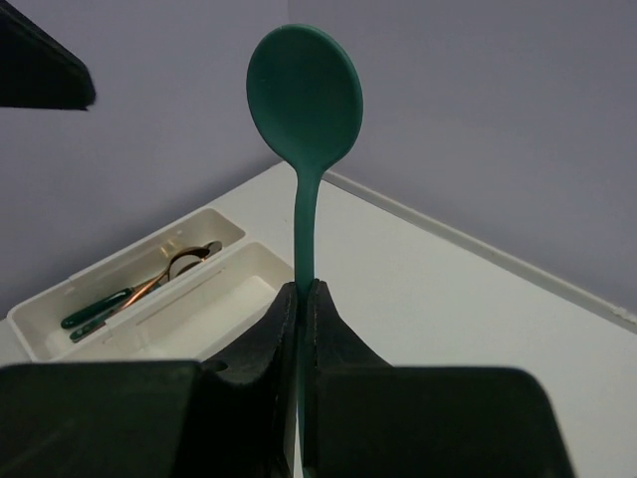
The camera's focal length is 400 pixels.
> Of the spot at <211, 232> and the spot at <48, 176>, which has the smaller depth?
spot at <48, 176>
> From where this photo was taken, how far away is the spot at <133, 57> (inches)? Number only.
19.5
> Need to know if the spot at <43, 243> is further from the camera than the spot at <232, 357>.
Yes.
